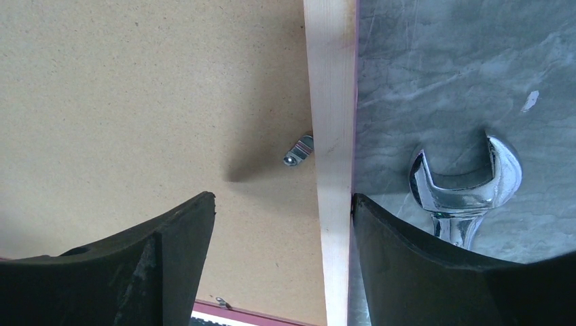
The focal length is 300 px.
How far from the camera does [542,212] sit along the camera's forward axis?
0.136m

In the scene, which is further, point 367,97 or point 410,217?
point 410,217

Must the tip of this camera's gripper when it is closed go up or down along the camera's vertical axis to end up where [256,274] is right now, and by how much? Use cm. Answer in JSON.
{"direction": "down", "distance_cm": 7.3}

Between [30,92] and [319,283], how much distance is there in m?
0.225

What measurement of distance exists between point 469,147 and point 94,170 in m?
0.227

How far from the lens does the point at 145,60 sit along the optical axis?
13.5 cm

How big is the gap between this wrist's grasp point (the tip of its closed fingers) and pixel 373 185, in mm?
47

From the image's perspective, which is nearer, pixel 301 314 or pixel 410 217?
pixel 410 217

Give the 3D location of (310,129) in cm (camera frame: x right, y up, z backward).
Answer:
(0.8, 1.5, -13.8)

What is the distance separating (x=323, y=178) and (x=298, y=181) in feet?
0.105

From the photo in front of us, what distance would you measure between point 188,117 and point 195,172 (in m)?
0.040

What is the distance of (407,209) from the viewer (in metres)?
0.155

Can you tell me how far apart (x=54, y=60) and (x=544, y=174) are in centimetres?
23.7

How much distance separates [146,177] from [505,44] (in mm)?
199

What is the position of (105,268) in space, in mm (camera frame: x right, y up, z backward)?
(-41, -23, -63)

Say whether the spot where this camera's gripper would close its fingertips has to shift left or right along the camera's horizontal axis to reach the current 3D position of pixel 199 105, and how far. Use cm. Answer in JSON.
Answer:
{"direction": "left", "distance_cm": 4.0}

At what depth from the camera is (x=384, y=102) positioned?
0.396 feet

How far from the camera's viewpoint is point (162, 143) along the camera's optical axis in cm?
16.8

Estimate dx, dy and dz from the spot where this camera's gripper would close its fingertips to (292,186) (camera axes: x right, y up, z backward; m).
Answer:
(0.005, 0.005, -0.016)

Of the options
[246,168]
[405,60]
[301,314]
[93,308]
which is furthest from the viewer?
[301,314]

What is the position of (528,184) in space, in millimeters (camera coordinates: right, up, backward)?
(103, -10, -128)

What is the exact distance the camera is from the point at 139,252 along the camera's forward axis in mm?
77

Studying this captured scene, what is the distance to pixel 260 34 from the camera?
115mm

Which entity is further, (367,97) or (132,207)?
(132,207)

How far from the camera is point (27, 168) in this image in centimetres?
22.3

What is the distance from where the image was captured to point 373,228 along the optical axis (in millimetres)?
108

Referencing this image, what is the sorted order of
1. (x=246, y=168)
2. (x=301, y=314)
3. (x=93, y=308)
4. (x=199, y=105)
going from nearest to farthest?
(x=93, y=308), (x=199, y=105), (x=246, y=168), (x=301, y=314)
